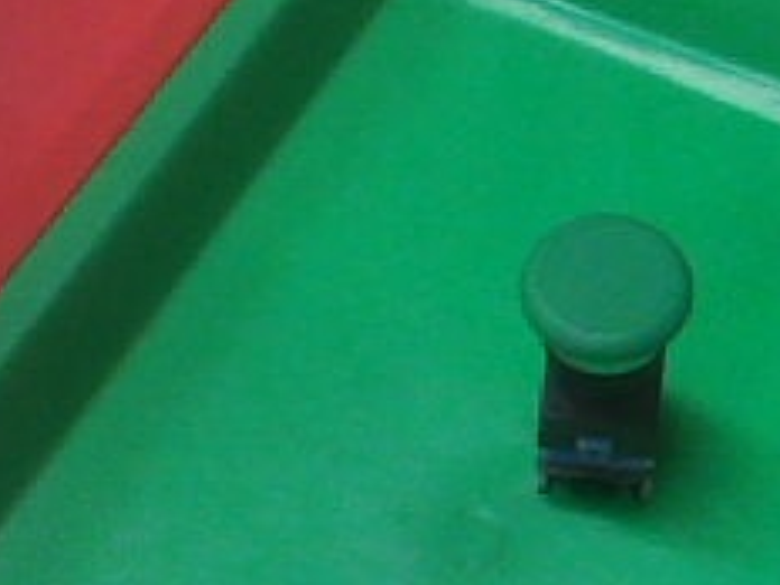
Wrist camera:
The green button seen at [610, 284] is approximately 3.6 cm in width.
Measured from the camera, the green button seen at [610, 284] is 35.9 cm away.
